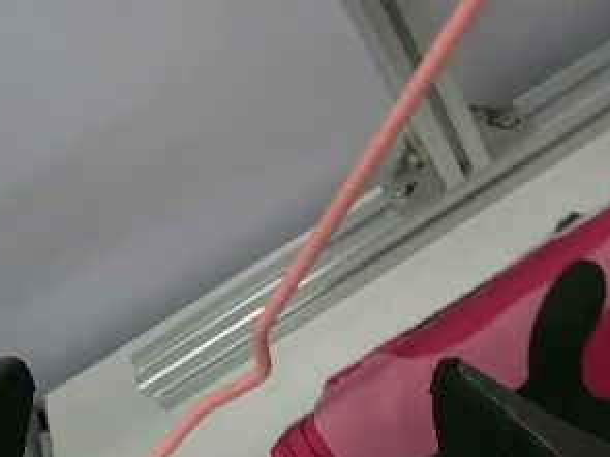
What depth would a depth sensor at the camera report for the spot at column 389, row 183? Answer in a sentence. Its depth is about 25.2 inches.
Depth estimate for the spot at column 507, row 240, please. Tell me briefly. Maybe 24.2 inches.
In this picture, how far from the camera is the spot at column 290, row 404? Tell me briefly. 24.0 inches or so.
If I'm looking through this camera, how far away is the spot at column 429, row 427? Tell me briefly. Somewhere near 9.7 inches.
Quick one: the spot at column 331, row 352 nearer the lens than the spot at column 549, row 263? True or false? False
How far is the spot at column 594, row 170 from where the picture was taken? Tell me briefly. Close to 24.4 inches.
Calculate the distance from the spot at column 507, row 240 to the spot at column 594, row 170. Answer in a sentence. I get 3.3 inches.
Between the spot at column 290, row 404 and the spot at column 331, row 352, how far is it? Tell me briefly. roughly 2.0 inches
